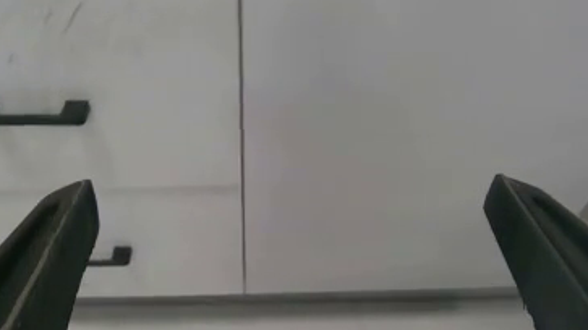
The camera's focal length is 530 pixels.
depth to the spot at pixel (31, 29): 40.0 centimetres
can see the drawers: true
